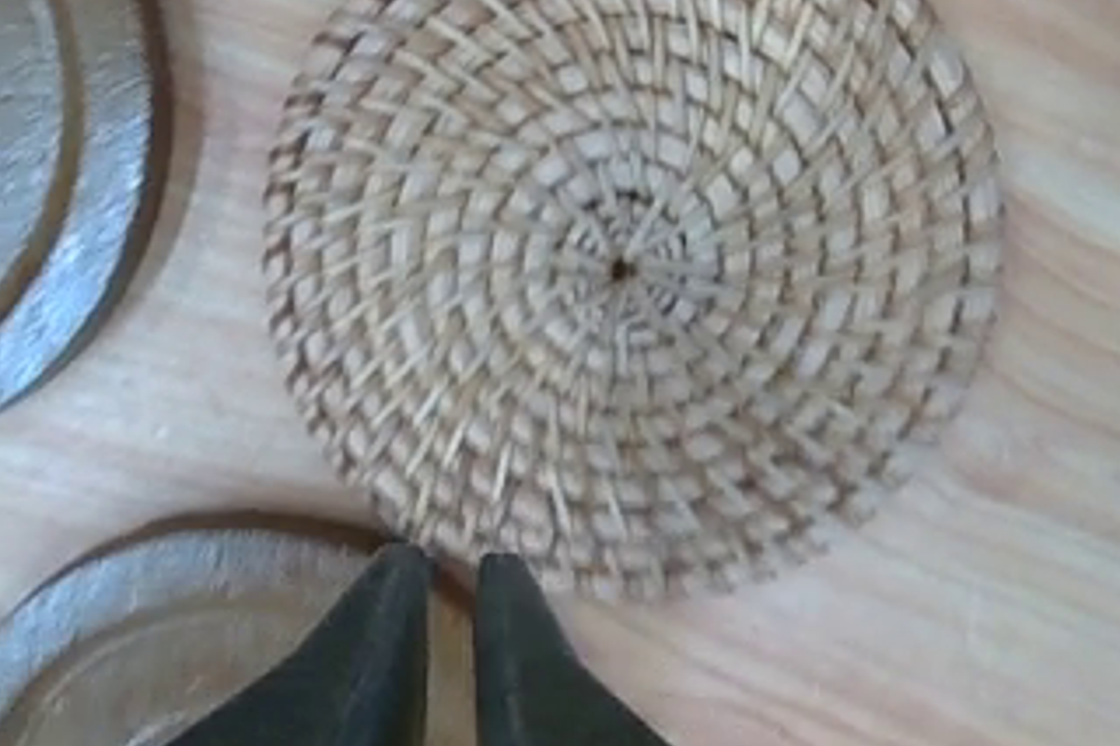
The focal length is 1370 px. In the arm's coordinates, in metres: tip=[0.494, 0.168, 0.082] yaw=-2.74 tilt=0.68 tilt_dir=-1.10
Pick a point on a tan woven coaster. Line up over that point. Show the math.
Tan woven coaster: at (638, 180)
Going straight down, the gripper lands at: (484, 465)
Gap right in the picture ≈ 0.022 m
Gap up in the picture ≈ 0.042 m
Picture right, in the arm's axes = (cos(yaw), sin(yaw)) = (cos(-2.74), sin(-2.74)) = (-0.920, -0.391)
Picture up, in the arm's axes = (-sin(yaw), cos(yaw)) = (0.391, -0.920)
Move = gap right × picture right + gap up × picture up = 0.022 × (-0.920, -0.391) + 0.042 × (0.391, -0.920) = (-0.004, -0.047) m
New position = tip + move = (0.494, 0.168) + (-0.004, -0.047) = (0.490, 0.121) m
Length of the move = √((-0.004)² + (-0.047)²) = 0.047 m
Lined up before moving (within 0.02 m)? 0.047 ≥ 0.02, so no
